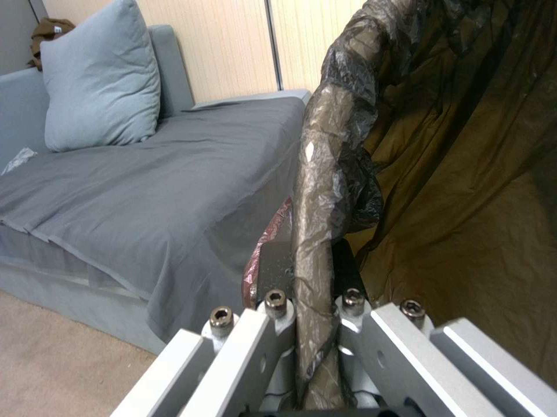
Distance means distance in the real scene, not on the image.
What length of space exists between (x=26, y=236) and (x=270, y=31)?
820 mm

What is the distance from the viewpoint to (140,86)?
982mm

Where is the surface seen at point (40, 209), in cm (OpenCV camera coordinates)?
(-57.3, -0.5, 67.7)

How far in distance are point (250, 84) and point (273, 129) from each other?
0.391 meters

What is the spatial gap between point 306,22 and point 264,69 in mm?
198

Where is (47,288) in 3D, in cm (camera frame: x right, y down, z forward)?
(-60.7, 15.1, 74.0)

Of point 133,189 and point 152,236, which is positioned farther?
point 133,189

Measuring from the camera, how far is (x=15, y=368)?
0.697m

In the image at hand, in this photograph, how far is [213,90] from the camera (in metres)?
1.146

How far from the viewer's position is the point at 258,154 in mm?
661

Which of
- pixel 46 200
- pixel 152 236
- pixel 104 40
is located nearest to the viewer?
pixel 152 236

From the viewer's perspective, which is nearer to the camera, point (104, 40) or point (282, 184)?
point (282, 184)

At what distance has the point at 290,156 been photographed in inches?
30.47

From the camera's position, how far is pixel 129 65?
98.3 cm

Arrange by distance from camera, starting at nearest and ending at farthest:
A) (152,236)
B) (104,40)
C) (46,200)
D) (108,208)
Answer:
(152,236), (108,208), (46,200), (104,40)

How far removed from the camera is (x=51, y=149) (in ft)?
3.662

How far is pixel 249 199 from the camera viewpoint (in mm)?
597

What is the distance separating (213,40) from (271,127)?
1.626ft

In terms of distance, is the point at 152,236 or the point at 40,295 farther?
the point at 40,295

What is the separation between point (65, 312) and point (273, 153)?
26.19 inches

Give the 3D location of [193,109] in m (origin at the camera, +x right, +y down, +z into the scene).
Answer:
(-0.324, -0.300, 1.093)

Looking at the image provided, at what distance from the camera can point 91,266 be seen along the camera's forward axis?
538 millimetres

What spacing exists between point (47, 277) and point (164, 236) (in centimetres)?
45.4
